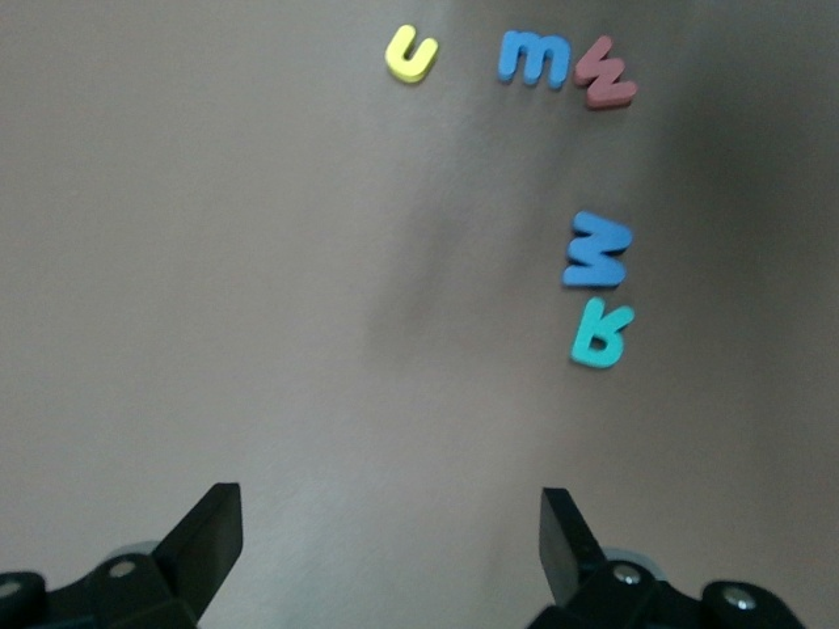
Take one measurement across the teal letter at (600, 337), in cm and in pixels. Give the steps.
Real size ≈ 2.9 cm
Edges: (591, 365), (609, 313)
Size in pixels = √((609 - 591)² + (365 - 313)²) = 55 px
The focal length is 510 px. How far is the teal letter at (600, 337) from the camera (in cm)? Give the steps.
Depth = focal length · real size / size in pixels = 510 · 2.9 / 55 = 26.9 cm
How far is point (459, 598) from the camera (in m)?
0.28
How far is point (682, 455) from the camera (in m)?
0.27
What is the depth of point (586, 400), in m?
0.28
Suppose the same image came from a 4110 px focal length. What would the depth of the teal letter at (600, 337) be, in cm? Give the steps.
Depth = focal length · real size / size in pixels = 4110 · 2.9 / 55 = 216.7 cm
